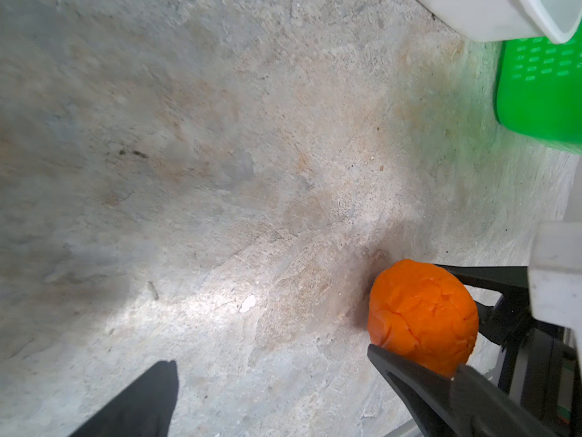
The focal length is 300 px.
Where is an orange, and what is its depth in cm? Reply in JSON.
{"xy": [425, 318], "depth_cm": 17.0}
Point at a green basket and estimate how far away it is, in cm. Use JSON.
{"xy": [579, 91], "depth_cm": 22.8}
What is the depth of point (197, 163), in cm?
12.2
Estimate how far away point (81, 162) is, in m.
0.098
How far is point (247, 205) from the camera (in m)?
0.140
